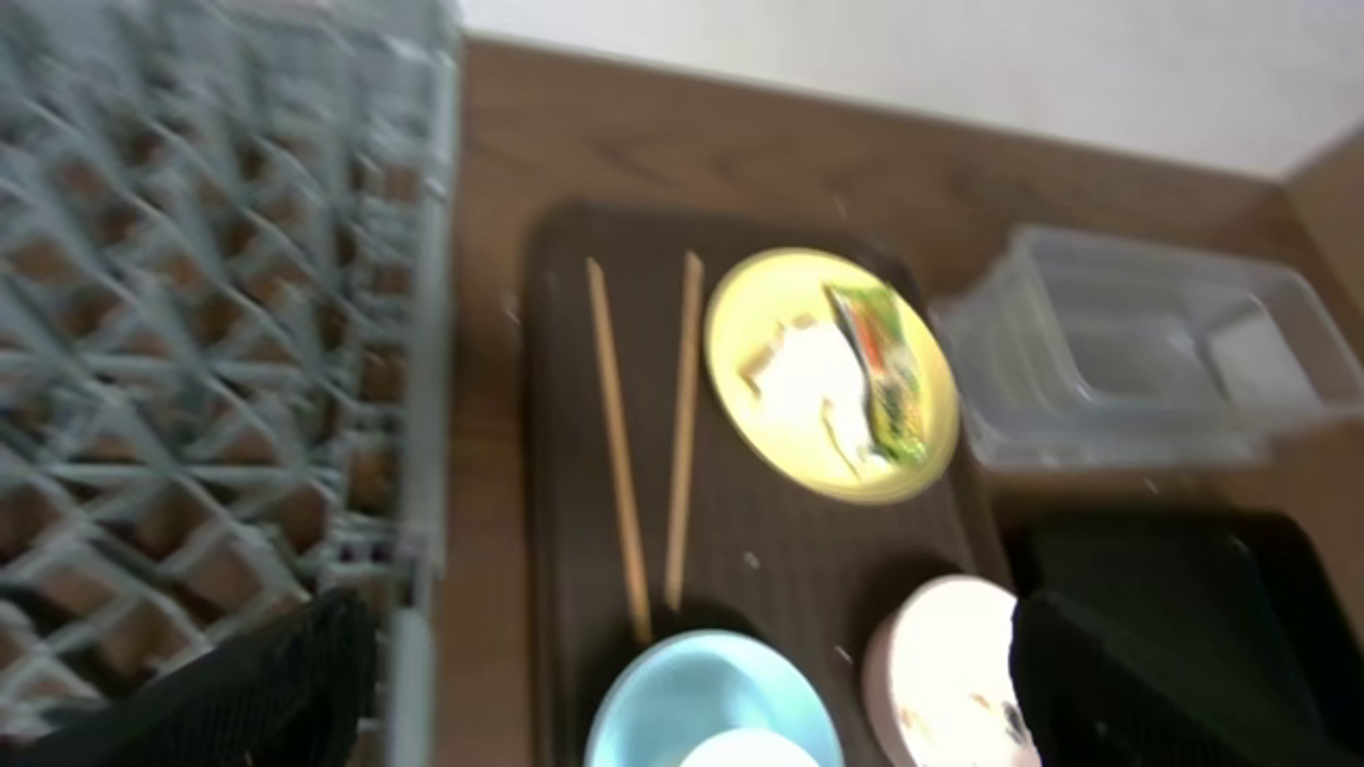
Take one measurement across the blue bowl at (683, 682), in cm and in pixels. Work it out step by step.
Physical size ~ 10.1 cm
Edges: (606, 698), (819, 698)
Size in the image = 819 - 606 = 213 px
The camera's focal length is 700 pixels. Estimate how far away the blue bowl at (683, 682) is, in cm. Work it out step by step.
Depth = focal length * physical size / size in the image = 700 * 10.1 / 213 = 33.2 cm
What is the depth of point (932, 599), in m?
0.390
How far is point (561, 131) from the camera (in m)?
0.514
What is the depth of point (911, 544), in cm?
44.4
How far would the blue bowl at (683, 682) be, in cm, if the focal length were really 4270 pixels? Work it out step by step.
Depth = focal length * physical size / size in the image = 4270 * 10.1 / 213 = 202.5 cm
